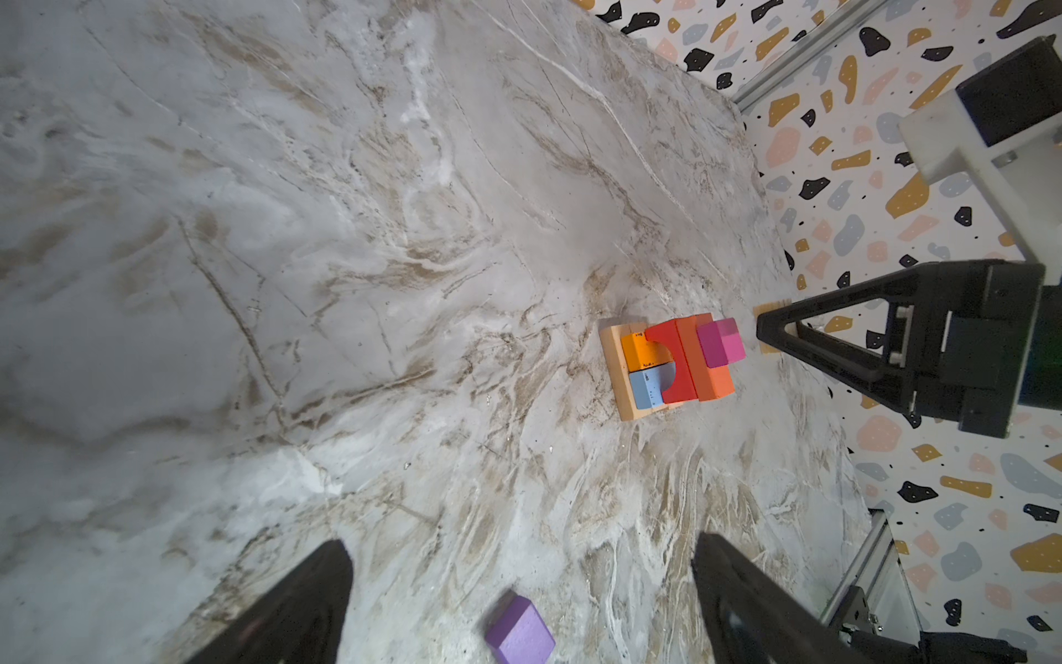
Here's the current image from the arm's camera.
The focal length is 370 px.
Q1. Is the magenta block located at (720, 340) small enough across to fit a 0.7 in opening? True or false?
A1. False.

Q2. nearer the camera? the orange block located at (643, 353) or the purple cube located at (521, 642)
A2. purple cube

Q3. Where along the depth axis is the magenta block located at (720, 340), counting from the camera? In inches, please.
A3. 10.4

